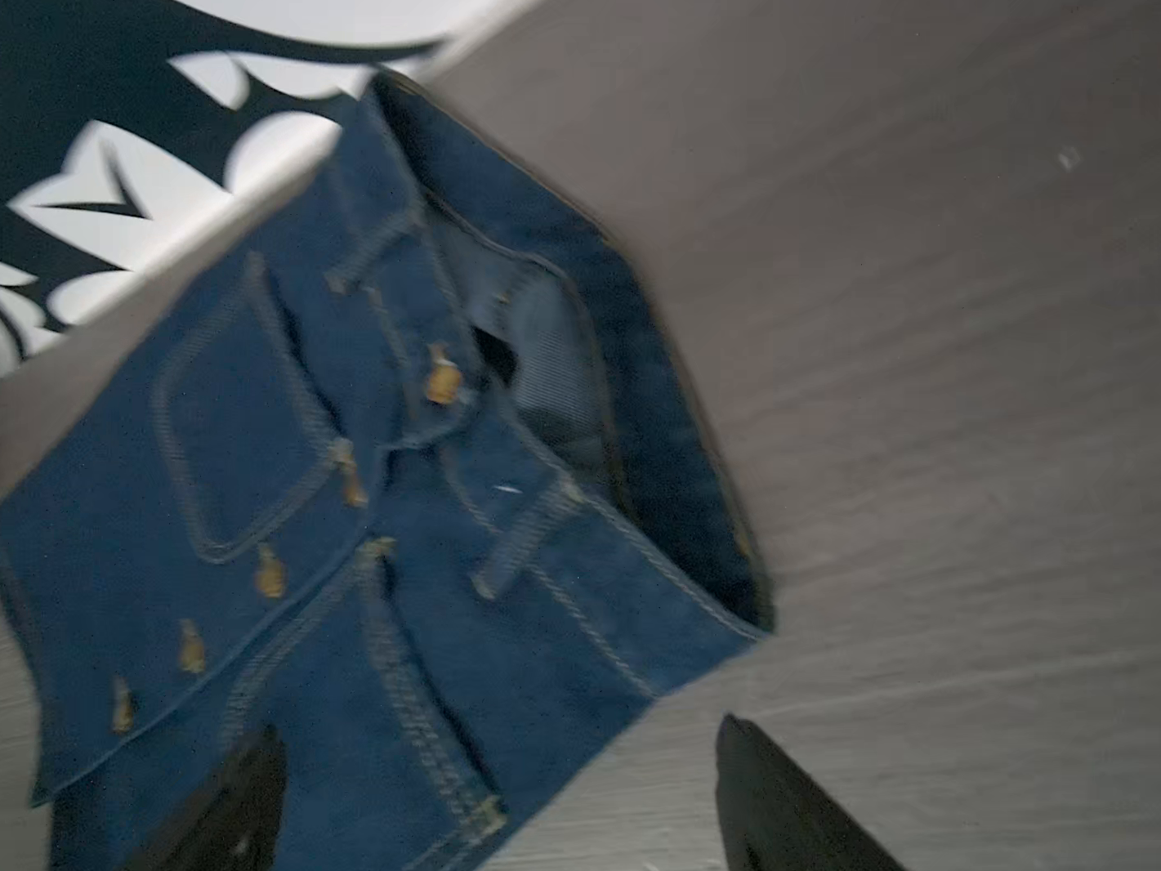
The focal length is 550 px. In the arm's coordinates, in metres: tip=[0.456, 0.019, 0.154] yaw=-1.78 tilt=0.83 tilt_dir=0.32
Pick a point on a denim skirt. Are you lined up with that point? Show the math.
Denim skirt: pixel (348, 533)
Going straight down, the gripper lands at: (650, 657)
Error right in the picture: about -0.154 m
Error up in the picture: about 0.044 m
Picture right, in the arm's axes = (cos(yaw), sin(yaw)) = (cos(-1.78), sin(-1.78)) = (-0.208, -0.978)
Picture up, in the arm's axes = (-sin(yaw), cos(yaw)) = (0.978, -0.208)
Move = error right * picture right + error up * picture up = -0.154 * (-0.208, -0.978) + 0.044 * (0.978, -0.208) = (0.075, 0.141) m
New position = tip + move = (0.456, 0.019) + (0.075, 0.141) = (0.531, 0.160) m
Length of the move = sqrt(0.075^2 + 0.141^2) = 0.160 m
Lined up (within 0.02 m)? 0.160 >= 0.02, so no
